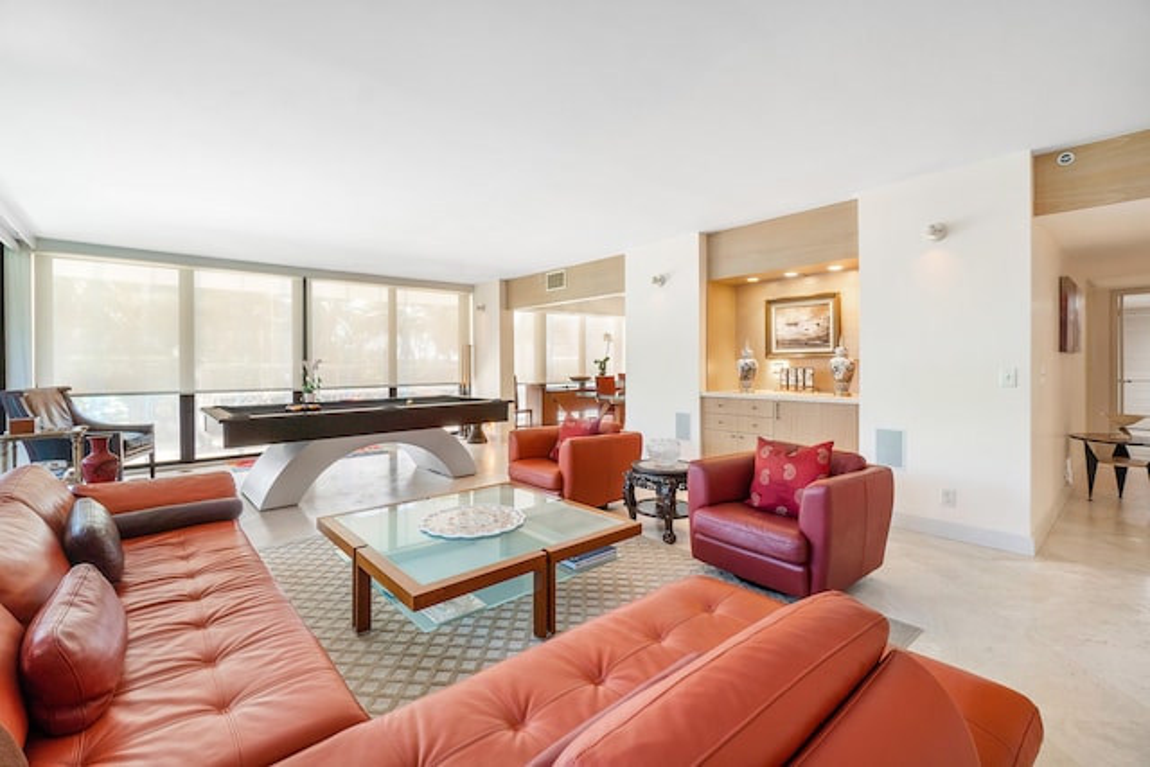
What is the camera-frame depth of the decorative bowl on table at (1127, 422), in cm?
488.3
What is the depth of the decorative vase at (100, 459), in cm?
322.5
